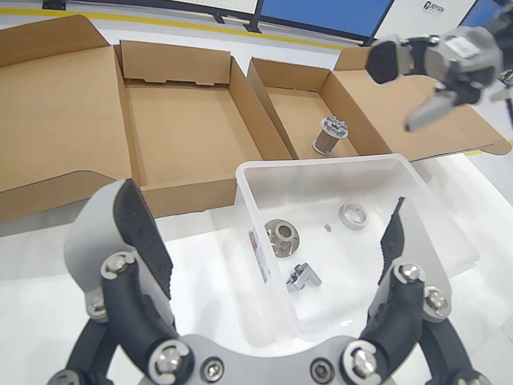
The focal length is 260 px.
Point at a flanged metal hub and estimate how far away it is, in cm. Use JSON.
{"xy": [283, 237], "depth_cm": 37.4}
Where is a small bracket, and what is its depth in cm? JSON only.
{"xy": [303, 277], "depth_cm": 34.8}
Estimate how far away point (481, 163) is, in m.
1.604
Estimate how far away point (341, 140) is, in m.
0.566
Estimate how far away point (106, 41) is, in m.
0.434
